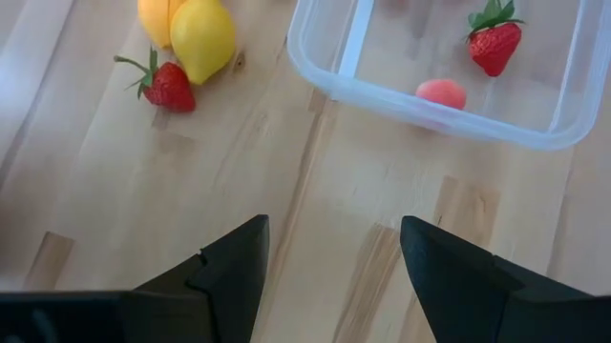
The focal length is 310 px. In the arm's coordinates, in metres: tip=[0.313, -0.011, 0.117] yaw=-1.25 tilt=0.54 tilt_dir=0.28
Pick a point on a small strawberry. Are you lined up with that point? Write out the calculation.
Small strawberry: pixel (164, 86)
Going straight down, the gripper lands at: (319, 231)
Offset right in the picture ≈ -0.107 m
Offset up in the picture ≈ 0.098 m
Picture right, in the arm's axes = (cos(yaw), sin(yaw)) = (cos(-1.25), sin(-1.25)) = (0.315, -0.949)
Picture up, in the arm's axes = (-sin(yaw), cos(yaw)) = (0.949, 0.315)
Move = offset right * picture right + offset up * picture up = -0.107 * (0.315, -0.949) + 0.098 * (0.949, 0.315) = (0.059, 0.132) m
Goal = tip + move = (0.313, -0.011) + (0.059, 0.132) = (0.372, 0.121) m
Distance to move = sqrt(0.059^2 + 0.132^2) = 0.145 m
Lined up (within 0.02 m)? 0.145 >= 0.02, so no
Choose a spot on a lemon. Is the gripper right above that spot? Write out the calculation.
Lemon: pixel (202, 30)
Going straight down, the gripper lands at: (319, 231)
Offset right in the picture ≈ -0.079 m
Offset up in the picture ≈ 0.131 m
Picture right, in the arm's axes = (cos(yaw), sin(yaw)) = (cos(-1.25), sin(-1.25)) = (0.315, -0.949)
Picture up, in the arm's axes = (-sin(yaw), cos(yaw)) = (0.949, 0.315)
Move = offset right * picture right + offset up * picture up = -0.079 * (0.315, -0.949) + 0.131 * (0.949, 0.315) = (0.099, 0.116) m
Goal = tip + move = (0.313, -0.011) + (0.099, 0.116) = (0.412, 0.105) m
Distance to move = sqrt(0.099^2 + 0.116^2) = 0.153 m
Lined up (within 0.02 m)? 0.153 >= 0.02, so no
